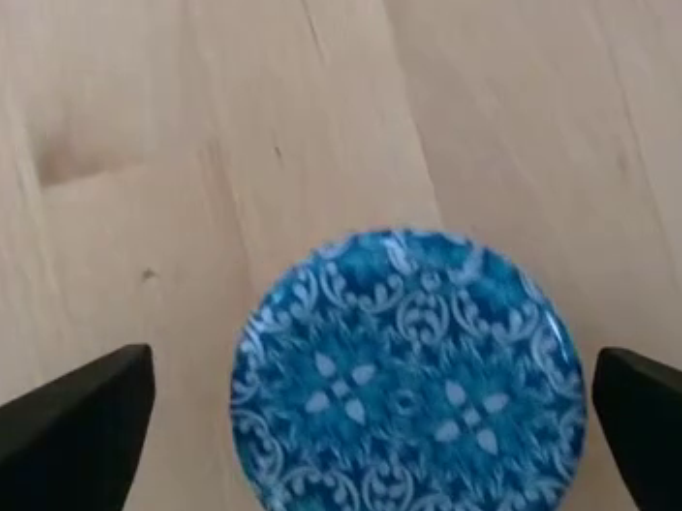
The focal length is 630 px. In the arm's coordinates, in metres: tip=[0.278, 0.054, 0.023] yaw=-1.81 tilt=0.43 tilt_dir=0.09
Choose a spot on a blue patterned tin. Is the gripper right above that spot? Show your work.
Blue patterned tin: pixel (407, 430)
Spot straight below the gripper: (384, 378)
Error right in the image ≈ 0.004 m
Error up in the image ≈ -0.008 m
Image right, in the arm's axes = (cos(yaw), sin(yaw)) = (cos(-1.81), sin(-1.81)) = (-0.237, -0.972)
Image up, in the arm's axes = (-sin(yaw), cos(yaw)) = (0.972, -0.237)
Move = error right × image right + error up × image up = 0.004 × (-0.237, -0.972) + (-0.008) × (0.972, -0.237) = (-0.009, -0.002) m
Target = tip + move = (0.278, 0.054) + (-0.009, -0.002) = (0.269, 0.052) m
Distance to move = √((-0.009)² + (-0.002)²) = 0.009 m
Lined up (within 0.02 m)? 0.009 < 0.02, so yes
